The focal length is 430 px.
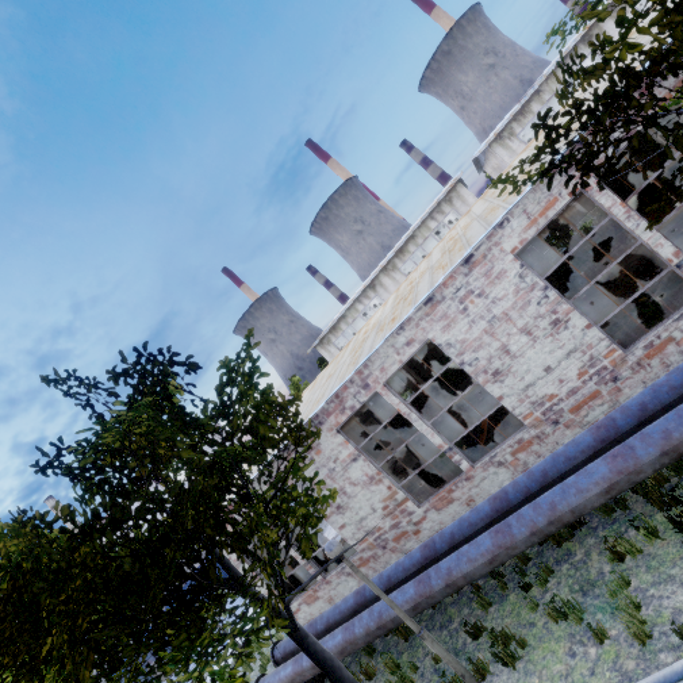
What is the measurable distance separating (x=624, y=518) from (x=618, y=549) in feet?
2.81

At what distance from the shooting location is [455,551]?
30.4 ft

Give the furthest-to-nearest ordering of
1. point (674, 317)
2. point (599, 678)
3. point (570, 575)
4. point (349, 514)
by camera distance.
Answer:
point (349, 514) → point (674, 317) → point (570, 575) → point (599, 678)

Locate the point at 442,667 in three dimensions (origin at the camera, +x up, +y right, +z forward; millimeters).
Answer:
(-6315, 1935, 8314)

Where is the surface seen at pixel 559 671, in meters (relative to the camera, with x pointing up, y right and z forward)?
(-4.87, 3.18, 6.44)

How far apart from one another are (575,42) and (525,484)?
28.2m

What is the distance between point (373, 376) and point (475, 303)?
3057 mm

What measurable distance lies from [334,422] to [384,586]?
4.14 meters

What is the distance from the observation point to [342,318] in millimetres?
34832

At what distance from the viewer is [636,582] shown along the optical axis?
6625 millimetres

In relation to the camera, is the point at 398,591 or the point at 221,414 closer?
the point at 221,414

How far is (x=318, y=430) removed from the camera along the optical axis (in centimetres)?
1002

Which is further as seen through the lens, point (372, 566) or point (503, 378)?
point (372, 566)

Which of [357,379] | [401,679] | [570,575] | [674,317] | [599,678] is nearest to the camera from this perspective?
[599,678]

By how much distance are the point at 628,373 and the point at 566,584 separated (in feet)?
15.1

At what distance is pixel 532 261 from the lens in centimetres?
3007

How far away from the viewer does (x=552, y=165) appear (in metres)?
5.38

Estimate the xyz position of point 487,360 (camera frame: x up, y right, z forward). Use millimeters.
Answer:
(-464, 3376, 10354)

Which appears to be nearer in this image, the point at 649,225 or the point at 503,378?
the point at 649,225

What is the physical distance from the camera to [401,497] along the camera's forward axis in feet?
39.3

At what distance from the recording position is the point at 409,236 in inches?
1237

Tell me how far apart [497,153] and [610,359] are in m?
23.4

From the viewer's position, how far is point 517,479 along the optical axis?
8.75 m
